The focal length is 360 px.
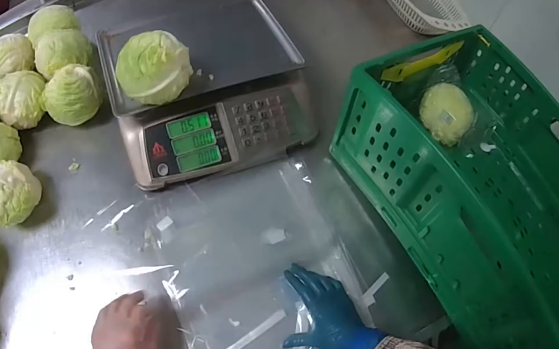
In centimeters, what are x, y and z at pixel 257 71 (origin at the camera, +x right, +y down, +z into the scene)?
(-3.3, -18.3, 61.8)

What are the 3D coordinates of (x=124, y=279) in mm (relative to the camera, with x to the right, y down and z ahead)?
(-249, 167, 523)

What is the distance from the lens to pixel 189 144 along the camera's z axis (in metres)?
0.591

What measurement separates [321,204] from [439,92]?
340mm

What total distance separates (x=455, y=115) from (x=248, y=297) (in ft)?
1.699

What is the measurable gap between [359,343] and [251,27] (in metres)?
0.581

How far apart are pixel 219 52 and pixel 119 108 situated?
20.5 centimetres

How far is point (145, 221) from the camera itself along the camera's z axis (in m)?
0.572

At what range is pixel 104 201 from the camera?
0.584 m

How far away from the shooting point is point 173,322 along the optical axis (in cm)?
50.0

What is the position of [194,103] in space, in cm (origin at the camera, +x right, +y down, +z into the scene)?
(-13.9, -12.3, 59.0)

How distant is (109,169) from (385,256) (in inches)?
21.28

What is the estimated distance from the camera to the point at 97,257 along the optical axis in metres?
0.536

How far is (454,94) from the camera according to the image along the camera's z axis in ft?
2.144

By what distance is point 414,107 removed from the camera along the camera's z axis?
70.9 cm

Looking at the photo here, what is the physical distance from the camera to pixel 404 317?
0.639 m

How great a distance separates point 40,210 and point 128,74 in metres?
0.324

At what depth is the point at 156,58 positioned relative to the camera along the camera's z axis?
0.457 meters
